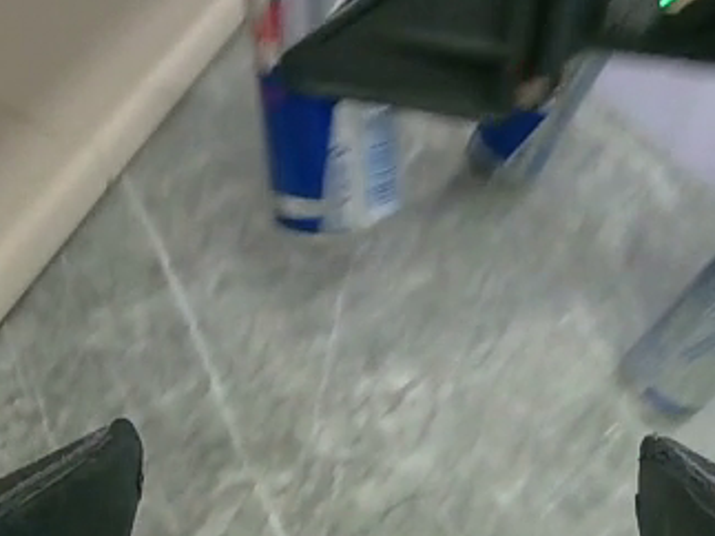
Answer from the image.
1. ok so the surface at x=541, y=258 and the surface at x=1, y=153, which one is further away from the camera in this shot
The surface at x=541, y=258
2. What distance separates the surface at x=206, y=353 from the surface at x=1, y=153?
132 millimetres
3. From where the camera stands, is the surface at x=224, y=242 or the surface at x=71, y=335 closer?
The surface at x=71, y=335
4. From the camera, how far is the surface at x=206, y=353?
410 millimetres
5. What's the distance from my viewpoint to the surface at x=364, y=118?
324 millimetres
6. How far would I have to move to get from the surface at x=364, y=118 to the surface at x=71, y=335 in a straight line?
170 millimetres
7. How far does the surface at x=651, y=3 lie from the point of view of this shot?
311 millimetres
